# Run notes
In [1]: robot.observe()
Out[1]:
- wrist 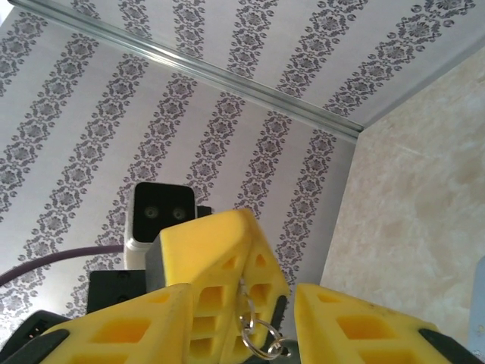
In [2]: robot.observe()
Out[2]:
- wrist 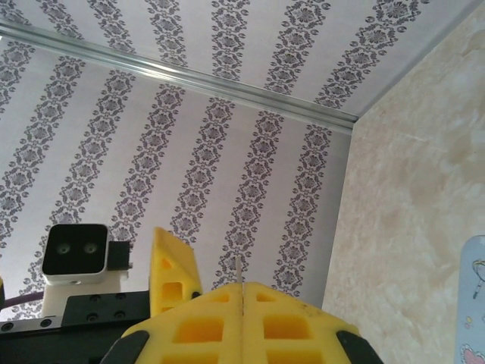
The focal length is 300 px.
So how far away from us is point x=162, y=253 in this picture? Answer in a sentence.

In this image, the depth of point x=162, y=253 is roughly 147 mm.

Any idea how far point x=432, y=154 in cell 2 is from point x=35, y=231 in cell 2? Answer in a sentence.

distance from point x=432, y=154 in cell 2 to point x=35, y=231 in cell 2 is roughly 794 mm

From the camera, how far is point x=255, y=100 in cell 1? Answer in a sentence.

Point x=255, y=100 in cell 1 has a depth from the camera of 791 mm.

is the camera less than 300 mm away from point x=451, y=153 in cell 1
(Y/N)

N.

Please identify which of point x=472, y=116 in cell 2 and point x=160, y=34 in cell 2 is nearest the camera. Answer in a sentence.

In the depth comparison of point x=472, y=116 in cell 2 and point x=160, y=34 in cell 2, the closer one is point x=472, y=116 in cell 2.

